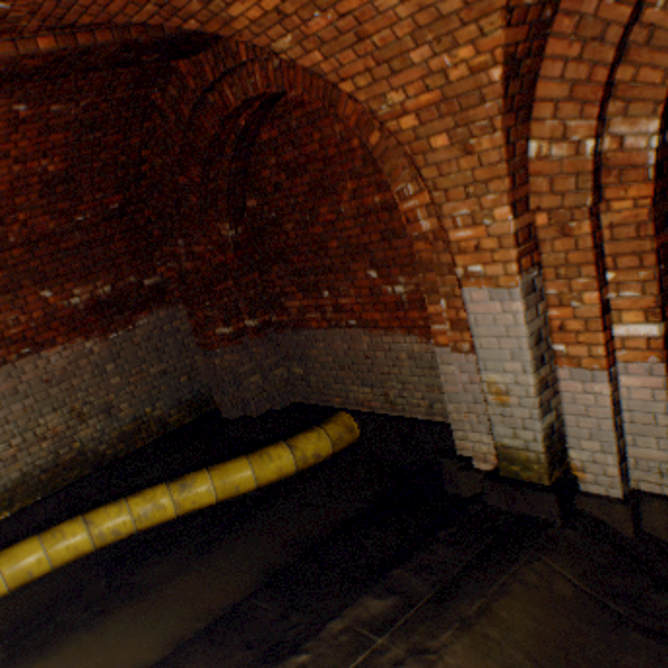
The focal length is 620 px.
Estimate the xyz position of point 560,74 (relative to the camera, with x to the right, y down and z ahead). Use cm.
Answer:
(129, -150, 409)

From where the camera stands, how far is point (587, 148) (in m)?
4.14

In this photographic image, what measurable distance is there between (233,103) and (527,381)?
3.95 m

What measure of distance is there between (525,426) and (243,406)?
14.6ft

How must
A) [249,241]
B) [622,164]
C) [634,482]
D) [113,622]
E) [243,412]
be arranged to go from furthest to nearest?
[243,412] > [249,241] > [113,622] > [634,482] > [622,164]

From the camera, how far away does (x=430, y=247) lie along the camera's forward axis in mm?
5405

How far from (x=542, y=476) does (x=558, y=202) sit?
2.01 m

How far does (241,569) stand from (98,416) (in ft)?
9.50

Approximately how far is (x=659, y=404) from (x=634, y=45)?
2.24 metres

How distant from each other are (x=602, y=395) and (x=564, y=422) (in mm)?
393

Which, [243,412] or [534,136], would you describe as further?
[243,412]

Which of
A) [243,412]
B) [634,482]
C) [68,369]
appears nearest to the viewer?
[634,482]

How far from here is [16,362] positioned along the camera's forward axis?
6.73 meters

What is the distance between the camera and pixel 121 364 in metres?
7.65

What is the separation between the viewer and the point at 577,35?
13.0ft

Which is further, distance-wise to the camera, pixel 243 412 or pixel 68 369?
pixel 243 412

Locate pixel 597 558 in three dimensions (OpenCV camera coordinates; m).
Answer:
(1.82, 1.60, 4.53)

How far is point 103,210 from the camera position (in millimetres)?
7236

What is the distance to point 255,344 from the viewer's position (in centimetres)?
818

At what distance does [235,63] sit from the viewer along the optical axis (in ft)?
19.6

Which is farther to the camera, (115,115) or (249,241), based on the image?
(249,241)

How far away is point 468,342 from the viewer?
207 inches

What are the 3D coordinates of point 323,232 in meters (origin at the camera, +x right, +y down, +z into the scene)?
(-0.17, -1.08, 7.01)
